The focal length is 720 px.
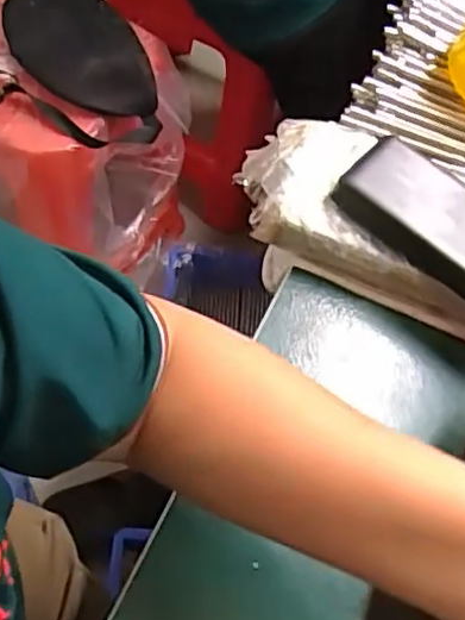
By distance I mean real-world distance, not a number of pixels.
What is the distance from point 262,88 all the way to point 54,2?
35.2 cm

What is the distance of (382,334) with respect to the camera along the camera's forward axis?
546 mm

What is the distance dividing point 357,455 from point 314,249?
8.49 inches

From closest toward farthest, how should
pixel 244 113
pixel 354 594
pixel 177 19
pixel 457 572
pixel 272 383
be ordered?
1. pixel 457 572
2. pixel 272 383
3. pixel 354 594
4. pixel 177 19
5. pixel 244 113

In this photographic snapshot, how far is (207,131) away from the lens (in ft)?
4.031

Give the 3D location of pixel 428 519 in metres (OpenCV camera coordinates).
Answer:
(0.085, 0.091, 0.341)

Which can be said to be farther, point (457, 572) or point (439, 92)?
point (439, 92)

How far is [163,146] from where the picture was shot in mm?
1059

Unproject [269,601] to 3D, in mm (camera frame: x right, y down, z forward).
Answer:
(20, 168, 447)

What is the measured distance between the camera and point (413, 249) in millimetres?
522

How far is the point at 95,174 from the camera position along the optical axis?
0.952 metres

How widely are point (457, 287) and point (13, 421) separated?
0.349 meters

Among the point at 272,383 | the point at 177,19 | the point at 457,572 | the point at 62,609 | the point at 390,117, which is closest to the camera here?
the point at 457,572

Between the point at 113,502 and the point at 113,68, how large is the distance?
24.52 inches

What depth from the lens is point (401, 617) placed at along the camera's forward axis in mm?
452

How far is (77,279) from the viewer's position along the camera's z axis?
31.5 cm

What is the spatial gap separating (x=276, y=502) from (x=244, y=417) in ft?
0.142

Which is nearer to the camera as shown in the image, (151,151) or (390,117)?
(390,117)

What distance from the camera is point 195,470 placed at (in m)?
0.380

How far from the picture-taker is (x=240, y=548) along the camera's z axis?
0.451 meters

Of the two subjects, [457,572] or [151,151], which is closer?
[457,572]

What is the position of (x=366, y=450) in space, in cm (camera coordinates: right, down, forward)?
(6.1, 6.4, 35.4)

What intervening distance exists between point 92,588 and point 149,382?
26.5cm
